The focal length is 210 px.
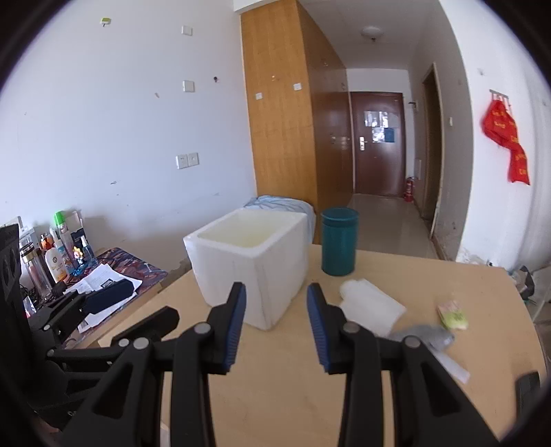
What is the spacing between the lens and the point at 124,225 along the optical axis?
89.6 cm

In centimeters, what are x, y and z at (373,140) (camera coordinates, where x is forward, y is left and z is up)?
(334.9, -180.2, 173.6)

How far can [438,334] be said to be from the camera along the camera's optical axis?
9.71 inches

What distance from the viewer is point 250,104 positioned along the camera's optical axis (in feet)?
5.32

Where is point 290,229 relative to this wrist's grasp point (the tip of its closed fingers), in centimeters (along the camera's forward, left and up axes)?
(22.8, -2.3, 4.5)

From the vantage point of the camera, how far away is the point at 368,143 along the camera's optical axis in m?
3.41

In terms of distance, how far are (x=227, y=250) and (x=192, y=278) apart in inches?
11.11

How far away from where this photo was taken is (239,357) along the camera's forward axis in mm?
301

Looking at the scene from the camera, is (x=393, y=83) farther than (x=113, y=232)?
Yes

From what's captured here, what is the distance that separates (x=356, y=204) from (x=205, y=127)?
2.77 meters

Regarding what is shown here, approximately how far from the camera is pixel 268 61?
1.37 m

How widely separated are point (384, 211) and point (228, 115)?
2565 mm

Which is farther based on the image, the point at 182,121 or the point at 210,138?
the point at 210,138

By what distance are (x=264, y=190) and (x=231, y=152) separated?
50.3cm

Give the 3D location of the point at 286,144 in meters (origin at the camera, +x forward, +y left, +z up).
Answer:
(1.664, -0.084, 0.757)

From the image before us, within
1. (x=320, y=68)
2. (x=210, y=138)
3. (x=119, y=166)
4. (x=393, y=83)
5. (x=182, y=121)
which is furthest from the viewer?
(x=393, y=83)

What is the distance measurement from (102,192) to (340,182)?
2553 mm

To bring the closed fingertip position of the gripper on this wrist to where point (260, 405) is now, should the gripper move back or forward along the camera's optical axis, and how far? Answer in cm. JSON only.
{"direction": "forward", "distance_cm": 9.0}

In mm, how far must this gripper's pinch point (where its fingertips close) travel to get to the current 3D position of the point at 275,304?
239

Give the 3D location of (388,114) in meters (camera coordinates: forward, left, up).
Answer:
(2.988, -2.056, 2.179)

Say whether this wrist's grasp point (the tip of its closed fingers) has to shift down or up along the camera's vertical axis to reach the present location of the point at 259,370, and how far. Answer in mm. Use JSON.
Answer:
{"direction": "down", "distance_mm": 174}

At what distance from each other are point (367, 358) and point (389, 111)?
4.21 metres

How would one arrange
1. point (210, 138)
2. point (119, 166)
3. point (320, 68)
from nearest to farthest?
point (119, 166), point (210, 138), point (320, 68)

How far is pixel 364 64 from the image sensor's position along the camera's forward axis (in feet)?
8.52

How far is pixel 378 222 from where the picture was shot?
8.393 feet

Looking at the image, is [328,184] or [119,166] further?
[328,184]

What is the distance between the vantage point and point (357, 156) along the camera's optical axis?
360.8 cm
